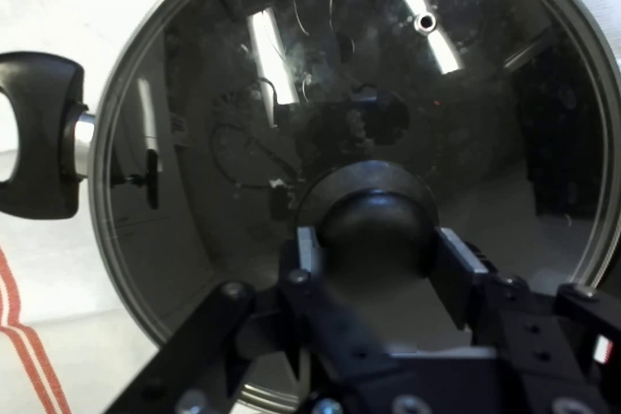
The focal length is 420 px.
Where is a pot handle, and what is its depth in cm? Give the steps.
Position in the image: (41, 138)
Endpoints: (2, 211), (27, 51)
Apparent span = √((27 - 2)² + (211 - 51)²) = 162 px
Physical span ≈ 8.2 cm
Depth = focal length · physical span / apparent span = 420 · 8.2 / 162 = 21.3 cm
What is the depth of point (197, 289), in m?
0.23
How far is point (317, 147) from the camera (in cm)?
20.4
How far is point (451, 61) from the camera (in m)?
0.20
